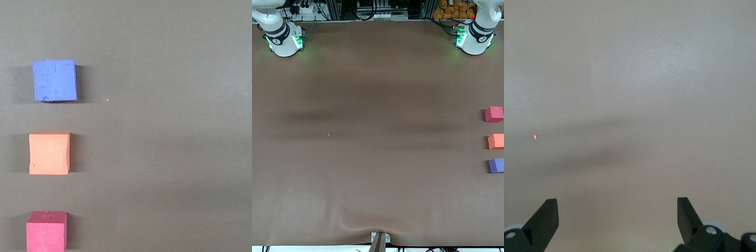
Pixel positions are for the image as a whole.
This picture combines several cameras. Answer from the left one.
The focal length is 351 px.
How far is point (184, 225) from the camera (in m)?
0.639
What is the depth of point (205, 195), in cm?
63.2
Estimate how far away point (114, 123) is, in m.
0.598
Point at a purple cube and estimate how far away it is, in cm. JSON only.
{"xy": [53, 82], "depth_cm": 52.4}
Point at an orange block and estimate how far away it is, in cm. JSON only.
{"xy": [50, 154], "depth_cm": 53.7}
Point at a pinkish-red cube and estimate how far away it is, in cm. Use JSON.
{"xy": [46, 235], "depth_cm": 56.3}
